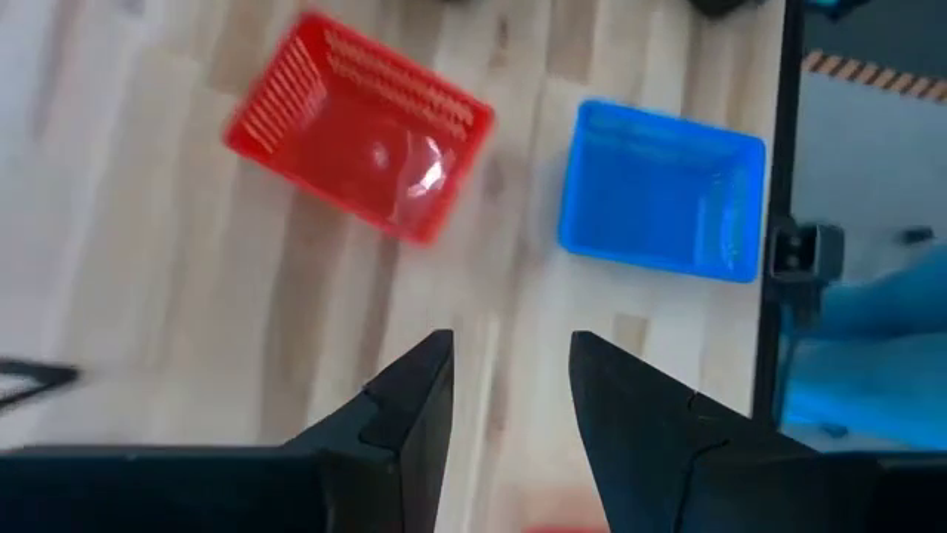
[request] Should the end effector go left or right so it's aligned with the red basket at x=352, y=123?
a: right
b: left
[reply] b
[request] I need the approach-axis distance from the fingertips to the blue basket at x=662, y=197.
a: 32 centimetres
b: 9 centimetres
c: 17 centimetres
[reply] a
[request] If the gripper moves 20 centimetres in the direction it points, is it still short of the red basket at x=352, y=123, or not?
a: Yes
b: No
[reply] a
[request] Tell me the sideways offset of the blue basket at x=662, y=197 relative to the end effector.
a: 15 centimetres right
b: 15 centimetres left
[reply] a
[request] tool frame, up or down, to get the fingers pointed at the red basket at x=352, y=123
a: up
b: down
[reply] a
